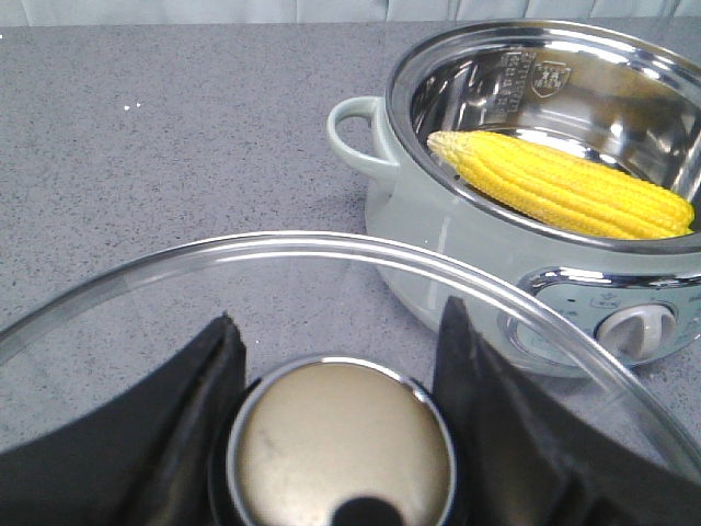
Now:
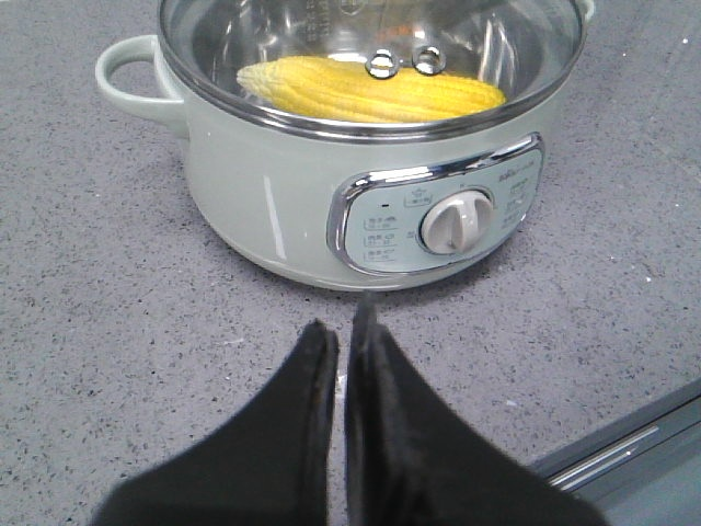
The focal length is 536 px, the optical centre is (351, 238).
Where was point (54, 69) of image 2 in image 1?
[256, 94]
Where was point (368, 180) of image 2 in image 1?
[558, 274]
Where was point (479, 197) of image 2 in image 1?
[666, 313]
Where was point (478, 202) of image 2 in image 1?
[664, 317]
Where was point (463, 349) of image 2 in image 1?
hidden
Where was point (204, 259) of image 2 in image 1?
[363, 297]
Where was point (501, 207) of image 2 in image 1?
[681, 325]
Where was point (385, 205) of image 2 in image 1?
[571, 300]
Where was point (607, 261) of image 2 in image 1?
out of view
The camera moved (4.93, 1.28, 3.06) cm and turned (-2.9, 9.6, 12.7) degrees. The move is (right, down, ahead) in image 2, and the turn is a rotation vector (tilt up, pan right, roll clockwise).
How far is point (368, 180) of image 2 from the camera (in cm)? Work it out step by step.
In image 1: (558, 274)
Lens distortion: small
Corrected for the turn = (558, 274) rotated by (2.9, -9.6, -12.7) degrees = (461, 211)
Shift in x = 461 - 368 = 93 px
Pixels from centre = 461 - 351 = 110 px
Depth = (focal length * move right - pixels from centre * move ahead) / shift = (536 * 4.93 - 110 * 3.06) / 93 = (2642.48 - 336.6) / 93 = 2305.88 / 93 = 24.8 cm
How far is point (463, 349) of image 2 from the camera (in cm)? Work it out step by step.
In image 1: hidden, so can't triangulate
Estimated depth: about 31.5 cm
